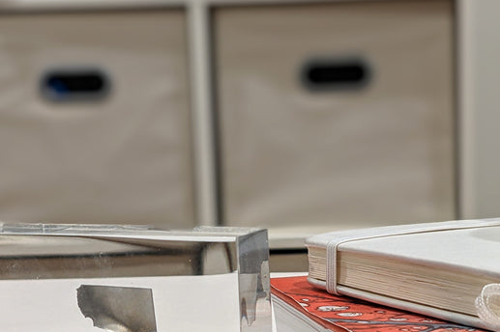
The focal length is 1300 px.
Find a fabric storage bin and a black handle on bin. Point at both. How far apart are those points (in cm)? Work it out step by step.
Fabric storage bin: pixel (337, 113), depth ≈ 173.7 cm
Black handle on bin: pixel (74, 85), depth ≈ 181.8 cm
Difference in the image plane ≈ 36.6 cm
Depth difference = 181.8 − 173.7 = 8.1 cm
Distance = √(difference in the image plane² + depth difference²) = √(36.6² + 8.1²) = 37.5 cm
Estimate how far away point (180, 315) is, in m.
0.747
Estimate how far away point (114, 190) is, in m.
1.760
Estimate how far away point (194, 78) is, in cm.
171.5
